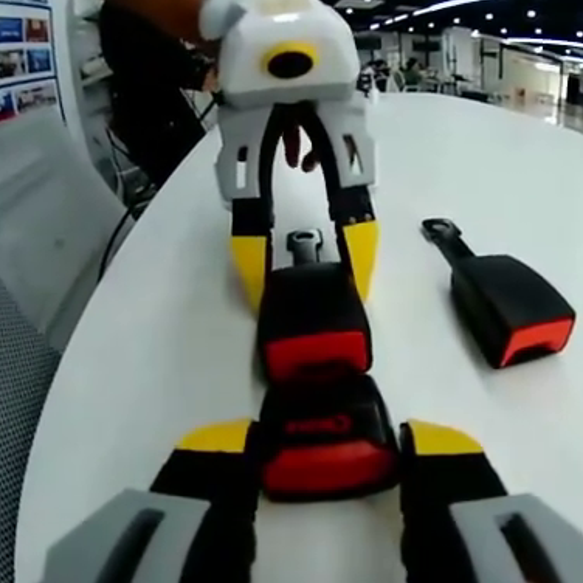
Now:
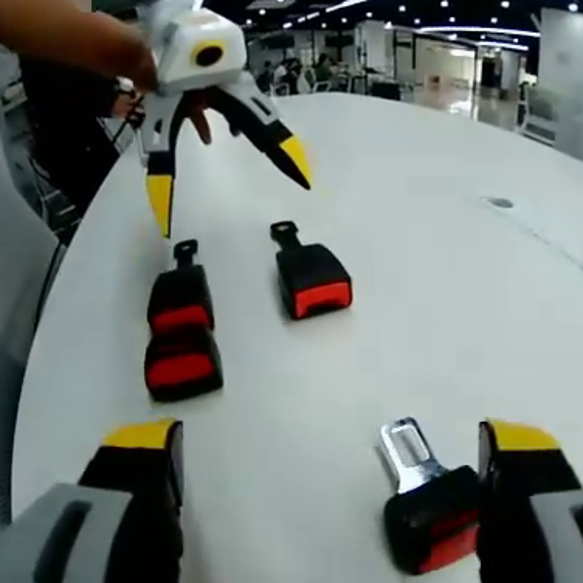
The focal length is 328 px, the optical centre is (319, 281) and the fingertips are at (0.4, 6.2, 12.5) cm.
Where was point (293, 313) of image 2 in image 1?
[495, 357]
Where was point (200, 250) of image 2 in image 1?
[324, 242]
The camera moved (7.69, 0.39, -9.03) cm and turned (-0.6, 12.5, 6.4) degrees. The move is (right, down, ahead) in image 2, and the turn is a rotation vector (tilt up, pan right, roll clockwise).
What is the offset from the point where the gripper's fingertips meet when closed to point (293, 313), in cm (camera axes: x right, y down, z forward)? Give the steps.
Same point in image 1: (495, 357)
Lens distortion: too large to triangulate
Estimated depth ≈ 24.6 cm
Right of the camera = (x - centre x) · depth / focal length = (293 - 319) · 24.6 / 328 = -2.0 cm
Down from the camera = (y - centre y) · depth / focal length = (313 - 281) · 24.6 / 328 = 2.4 cm
Offset = (right, down, depth) - fingertips = (-2.0, 2.4, 24.6) - (0.4, 6.2, 12.5) = (-2.4, -3.8, 12.1) cm
Between the fingers? no
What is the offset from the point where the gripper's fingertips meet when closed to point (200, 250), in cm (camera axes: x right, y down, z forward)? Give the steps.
Same point in image 1: (324, 242)
Lens distortion: too large to triangulate
Estimated depth ≈ 33.9 cm
Right of the camera ≈ -12.9 cm
Down from the camera ≈ -3.4 cm
Offset = (right, down, depth) - fingertips = (-12.9, -3.4, 33.9) - (0.4, 6.2, 12.5) = (-13.3, -9.6, 21.4) cm
Between the fingers? no
